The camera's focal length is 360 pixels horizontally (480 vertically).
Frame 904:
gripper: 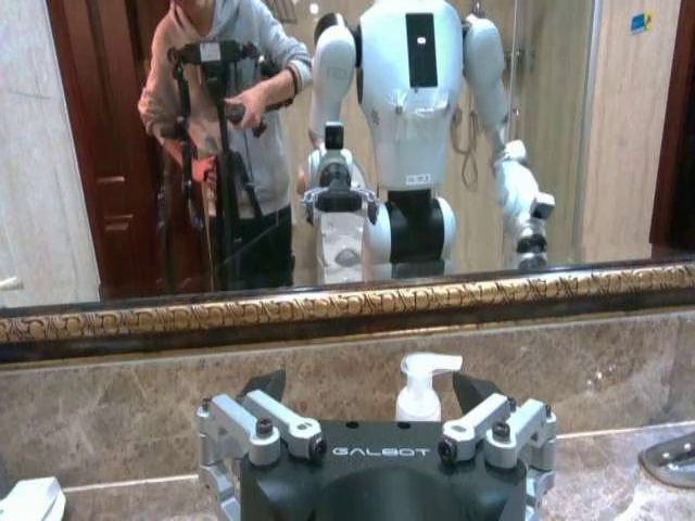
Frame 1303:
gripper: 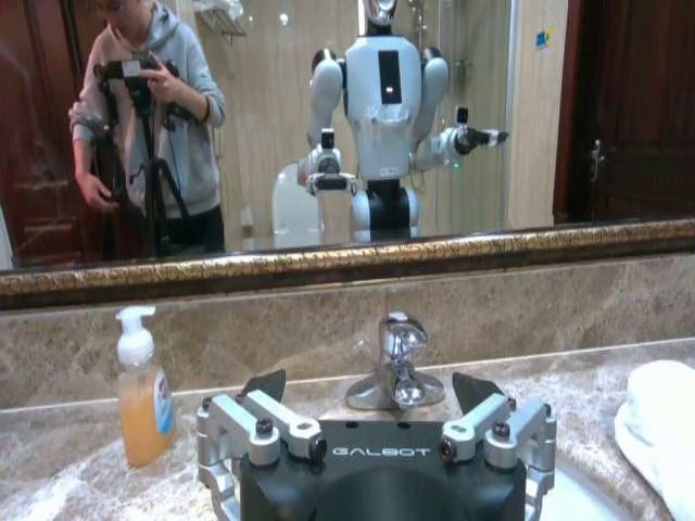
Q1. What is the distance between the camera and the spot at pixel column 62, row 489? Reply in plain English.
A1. Around 37.6 cm.

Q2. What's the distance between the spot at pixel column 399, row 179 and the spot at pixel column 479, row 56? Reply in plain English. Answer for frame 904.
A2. It's about 22.3 cm.

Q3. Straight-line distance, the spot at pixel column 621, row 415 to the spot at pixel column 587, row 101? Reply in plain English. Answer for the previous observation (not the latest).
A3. I get 188.3 cm.

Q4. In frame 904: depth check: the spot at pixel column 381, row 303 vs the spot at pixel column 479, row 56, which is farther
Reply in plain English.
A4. The spot at pixel column 479, row 56 is more distant.

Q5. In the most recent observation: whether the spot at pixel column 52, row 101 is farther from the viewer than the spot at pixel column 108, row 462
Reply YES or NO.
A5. YES

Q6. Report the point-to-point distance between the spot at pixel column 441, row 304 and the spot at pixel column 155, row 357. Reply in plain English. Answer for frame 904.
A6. Around 23.0 cm, point to point.

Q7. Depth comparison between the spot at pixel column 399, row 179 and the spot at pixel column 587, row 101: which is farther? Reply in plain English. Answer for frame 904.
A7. The spot at pixel column 587, row 101 is the farther one.

